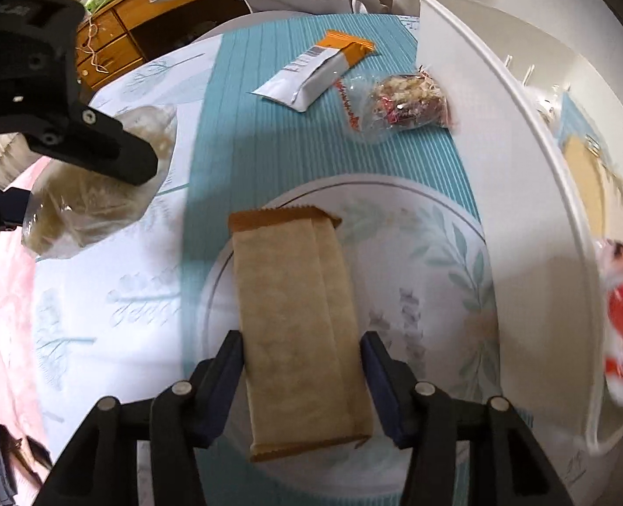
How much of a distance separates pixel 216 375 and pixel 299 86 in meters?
0.22

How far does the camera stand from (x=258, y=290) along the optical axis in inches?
5.15

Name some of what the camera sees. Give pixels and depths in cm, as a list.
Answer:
- leaf-patterned plate (423,246): 16.2 cm
- white plastic basket (519,185): 10.0 cm
- brown paper packet (296,298): 13.0 cm

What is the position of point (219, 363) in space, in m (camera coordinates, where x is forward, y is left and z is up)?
(0.092, 0.035, -0.042)

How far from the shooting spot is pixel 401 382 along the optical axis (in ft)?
0.27

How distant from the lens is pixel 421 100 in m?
0.17

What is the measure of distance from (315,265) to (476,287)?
0.11 m

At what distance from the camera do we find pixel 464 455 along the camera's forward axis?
114 mm

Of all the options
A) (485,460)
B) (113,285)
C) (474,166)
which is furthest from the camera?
(113,285)

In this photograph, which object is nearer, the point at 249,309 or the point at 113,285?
the point at 249,309

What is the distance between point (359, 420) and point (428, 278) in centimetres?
9.4

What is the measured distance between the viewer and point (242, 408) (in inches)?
5.49

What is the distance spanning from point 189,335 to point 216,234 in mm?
70

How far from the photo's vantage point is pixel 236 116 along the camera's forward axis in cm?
20.7

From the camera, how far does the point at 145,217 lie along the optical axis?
18.5 cm

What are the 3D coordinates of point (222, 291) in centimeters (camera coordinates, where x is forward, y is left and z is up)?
(16.3, 5.7, -2.4)

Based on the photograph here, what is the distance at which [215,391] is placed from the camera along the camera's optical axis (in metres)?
0.08
